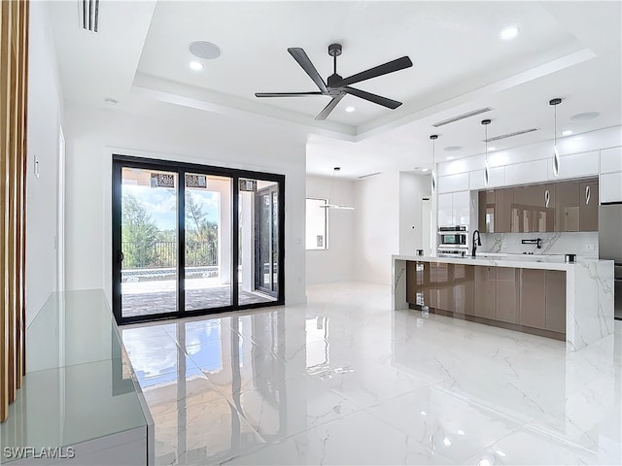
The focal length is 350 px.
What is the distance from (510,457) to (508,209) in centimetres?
590

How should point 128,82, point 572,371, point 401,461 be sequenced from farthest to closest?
point 128,82 → point 572,371 → point 401,461

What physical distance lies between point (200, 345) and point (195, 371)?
2.77 feet

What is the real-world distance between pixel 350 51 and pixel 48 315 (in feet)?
11.4

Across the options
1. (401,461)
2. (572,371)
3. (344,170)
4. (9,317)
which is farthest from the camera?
(344,170)

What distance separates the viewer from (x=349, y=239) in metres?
10.6

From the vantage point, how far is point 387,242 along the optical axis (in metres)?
9.56

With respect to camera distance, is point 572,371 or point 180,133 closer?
point 572,371

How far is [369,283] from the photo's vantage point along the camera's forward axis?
9.66 metres

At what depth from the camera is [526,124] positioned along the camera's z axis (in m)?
5.32

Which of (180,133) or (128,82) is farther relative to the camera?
(180,133)

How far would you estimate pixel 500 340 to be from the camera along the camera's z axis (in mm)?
4266

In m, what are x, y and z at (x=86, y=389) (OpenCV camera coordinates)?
(-0.71, 0.49, 1.10)

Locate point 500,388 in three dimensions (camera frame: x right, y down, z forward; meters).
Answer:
(1.54, 1.27, 2.87)

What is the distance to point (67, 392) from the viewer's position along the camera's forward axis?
3.58 ft

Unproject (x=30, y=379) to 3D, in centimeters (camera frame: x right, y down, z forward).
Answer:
(-97, 51, 122)

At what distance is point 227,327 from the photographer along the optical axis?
192 inches

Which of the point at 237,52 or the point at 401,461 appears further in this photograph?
the point at 237,52

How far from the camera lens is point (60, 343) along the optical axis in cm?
165

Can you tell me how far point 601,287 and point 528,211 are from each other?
264 cm

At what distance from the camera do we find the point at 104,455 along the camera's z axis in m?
0.81

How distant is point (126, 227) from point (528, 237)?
283 inches

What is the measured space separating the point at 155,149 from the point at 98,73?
5.40 ft
